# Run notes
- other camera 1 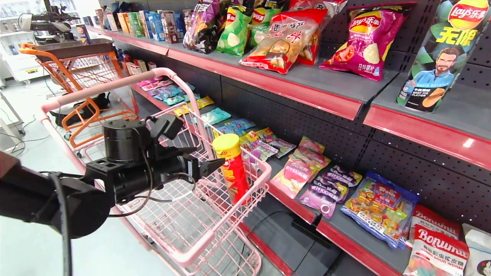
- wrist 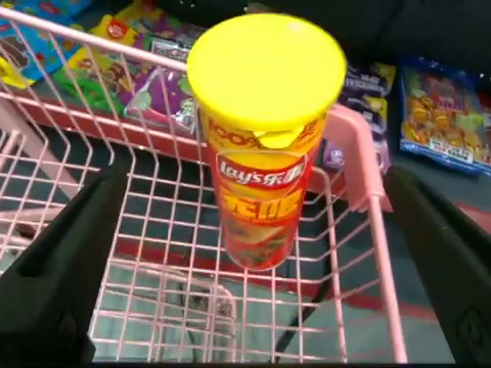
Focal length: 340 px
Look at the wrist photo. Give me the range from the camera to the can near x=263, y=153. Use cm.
Around 15.1 cm
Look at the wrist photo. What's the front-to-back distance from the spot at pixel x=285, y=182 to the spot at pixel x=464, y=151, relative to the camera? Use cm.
Around 35.4 cm
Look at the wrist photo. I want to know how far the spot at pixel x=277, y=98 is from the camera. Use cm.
Around 13.7 cm
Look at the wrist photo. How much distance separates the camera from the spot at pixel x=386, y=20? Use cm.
Around 58.9 cm
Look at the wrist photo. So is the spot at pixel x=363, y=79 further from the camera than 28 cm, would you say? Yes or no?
Yes
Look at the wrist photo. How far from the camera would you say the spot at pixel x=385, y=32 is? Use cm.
Around 60.6 cm
